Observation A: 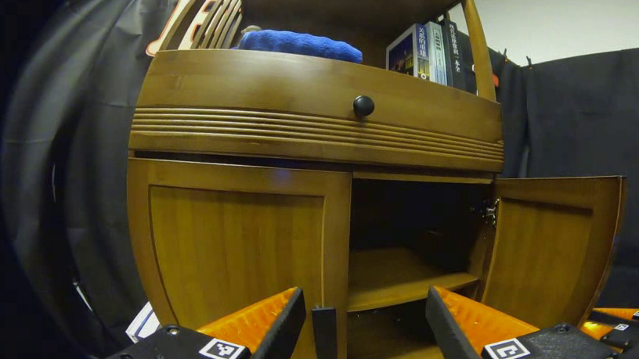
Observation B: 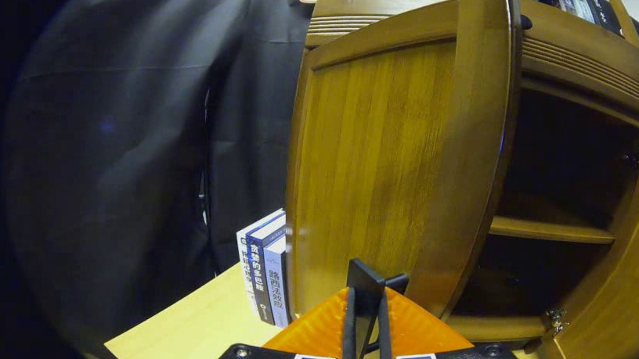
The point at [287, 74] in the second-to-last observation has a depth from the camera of 26 cm.
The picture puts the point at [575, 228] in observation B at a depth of 22 cm.
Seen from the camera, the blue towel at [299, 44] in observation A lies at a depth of 30 cm.
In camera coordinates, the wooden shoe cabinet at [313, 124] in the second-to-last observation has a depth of 26 cm.
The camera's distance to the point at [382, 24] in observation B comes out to 14 cm.
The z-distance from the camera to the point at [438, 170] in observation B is 12 cm.
